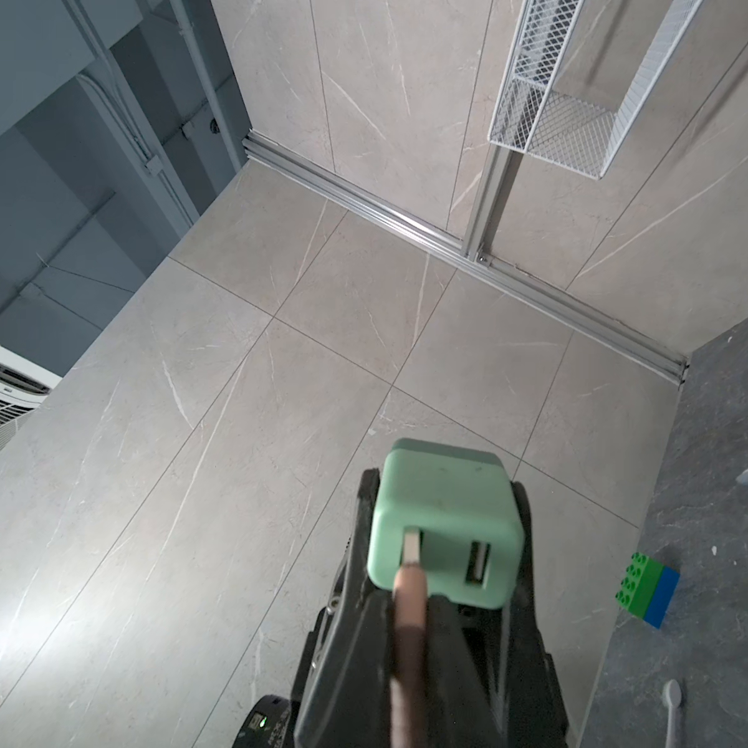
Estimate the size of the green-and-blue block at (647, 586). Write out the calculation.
Physical span ≈ 6.4 cm
Opposite edges: (634, 615), (659, 562)
Apparent span = √((659 - 634)² + (615 - 562)²) = 59 px
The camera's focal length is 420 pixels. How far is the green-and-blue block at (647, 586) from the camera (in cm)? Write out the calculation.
Distance from the camera = focal length · physical span / apparent span = 420 · 6.4 / 59 = 45.6 cm
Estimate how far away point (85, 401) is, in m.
0.681
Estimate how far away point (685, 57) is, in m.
0.420
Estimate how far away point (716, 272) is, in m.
0.589
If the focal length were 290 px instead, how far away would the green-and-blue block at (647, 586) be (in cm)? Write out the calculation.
Distance from the camera = focal length · physical span / apparent span = 290 · 6.4 / 59 = 31.5 cm
